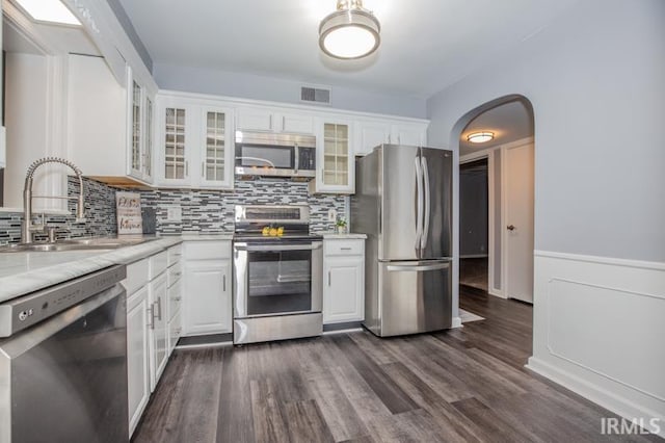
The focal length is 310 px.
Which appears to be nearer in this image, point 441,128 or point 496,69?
point 496,69

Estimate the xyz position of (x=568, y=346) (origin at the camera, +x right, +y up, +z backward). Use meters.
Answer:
(1.57, -0.83, -2.05)

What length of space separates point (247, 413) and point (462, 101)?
3.23m

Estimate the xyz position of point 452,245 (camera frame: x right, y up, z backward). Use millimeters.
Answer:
(1214, -247, -3111)

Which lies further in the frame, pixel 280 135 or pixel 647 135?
pixel 280 135

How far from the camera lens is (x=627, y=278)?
1.75 metres

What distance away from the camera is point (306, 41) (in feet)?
8.27

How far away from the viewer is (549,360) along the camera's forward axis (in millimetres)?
2170

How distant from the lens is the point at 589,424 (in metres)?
1.64

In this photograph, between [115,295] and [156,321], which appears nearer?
[115,295]

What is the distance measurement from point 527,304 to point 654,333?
2.67 m

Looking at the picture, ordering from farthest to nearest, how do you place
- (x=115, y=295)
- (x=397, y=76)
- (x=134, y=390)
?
(x=397, y=76) → (x=134, y=390) → (x=115, y=295)

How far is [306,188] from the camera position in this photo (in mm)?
3412

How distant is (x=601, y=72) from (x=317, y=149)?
2.21 meters

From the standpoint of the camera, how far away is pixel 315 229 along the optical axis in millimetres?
3453

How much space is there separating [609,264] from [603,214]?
0.30 meters

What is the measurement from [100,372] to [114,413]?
25cm

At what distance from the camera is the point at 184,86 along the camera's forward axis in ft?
9.96

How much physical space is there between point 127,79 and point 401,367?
2816 millimetres

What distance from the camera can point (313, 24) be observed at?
7.52ft

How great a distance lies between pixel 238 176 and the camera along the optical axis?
10.3 feet

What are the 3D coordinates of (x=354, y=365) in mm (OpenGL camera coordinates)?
(168, -1085, -2318)

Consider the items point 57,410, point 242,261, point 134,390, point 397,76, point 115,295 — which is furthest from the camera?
point 397,76
